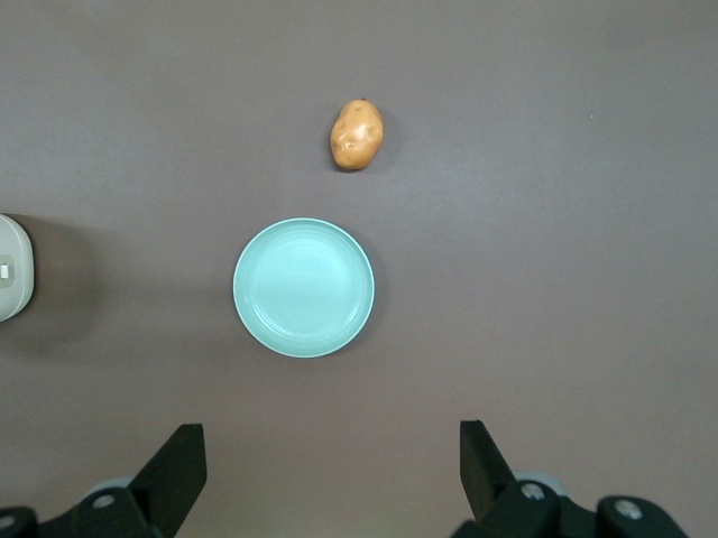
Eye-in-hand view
Give the depth of the cooker at 12,284 relative to the camera. (in metres) No need to be exact. Number only.
0.57

How far is pixel 435,439 from where the picture was taken in metres? No need to be exact. Number only.
0.66

Looking at this photo, what's the depth of pixel 219,455 in metres? No need to be exact. Number only.
0.65

How far away from the viewer does pixel 362,146 sit in metres? No need to be exact. Number only.
0.56

Please report the distance between the lens and pixel 625,55. (in metres) No need to be exact. Number only.
0.60

Pixel 681,250 to the cooker at 12,284, how far in metres? No need to be exact. Number only.
0.94

Depth estimate for pixel 681,250, please. (in metres) No need to be exact. Number only.
0.63

